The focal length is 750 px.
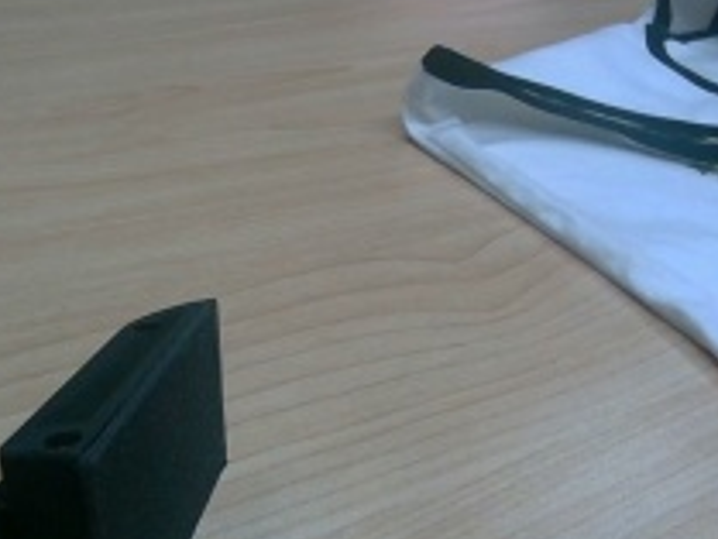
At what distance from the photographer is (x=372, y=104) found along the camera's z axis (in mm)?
322

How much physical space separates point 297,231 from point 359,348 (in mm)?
59

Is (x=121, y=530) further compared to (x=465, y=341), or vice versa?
(x=465, y=341)

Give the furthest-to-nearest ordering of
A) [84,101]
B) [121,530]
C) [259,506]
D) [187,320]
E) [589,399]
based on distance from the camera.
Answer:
[84,101] > [589,399] > [259,506] > [187,320] > [121,530]

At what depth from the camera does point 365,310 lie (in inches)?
8.11

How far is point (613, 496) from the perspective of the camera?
0.508ft

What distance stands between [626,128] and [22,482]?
0.871 ft

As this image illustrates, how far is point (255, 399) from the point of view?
7.01 inches

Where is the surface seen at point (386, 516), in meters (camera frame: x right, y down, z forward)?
(0.006, 0.051, 0.152)

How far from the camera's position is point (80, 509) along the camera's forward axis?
6.5cm

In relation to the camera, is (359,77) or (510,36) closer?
(359,77)

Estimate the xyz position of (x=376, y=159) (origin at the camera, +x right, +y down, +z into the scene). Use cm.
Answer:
(0.7, -4.1, 28.0)

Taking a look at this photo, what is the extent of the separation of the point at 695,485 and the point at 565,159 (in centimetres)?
14.8

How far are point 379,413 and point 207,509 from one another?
0.045 m

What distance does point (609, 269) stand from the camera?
0.723 ft

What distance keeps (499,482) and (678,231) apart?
0.122 m

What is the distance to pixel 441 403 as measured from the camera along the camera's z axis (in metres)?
0.178

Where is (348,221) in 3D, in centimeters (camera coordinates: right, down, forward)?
(-0.3, -1.6, 24.5)

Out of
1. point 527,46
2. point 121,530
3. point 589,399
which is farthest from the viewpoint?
point 527,46

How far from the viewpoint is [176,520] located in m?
0.084

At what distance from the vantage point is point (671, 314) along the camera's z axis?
20.2 cm

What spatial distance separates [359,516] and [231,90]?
22.8 centimetres

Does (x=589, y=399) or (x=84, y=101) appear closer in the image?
(x=589, y=399)
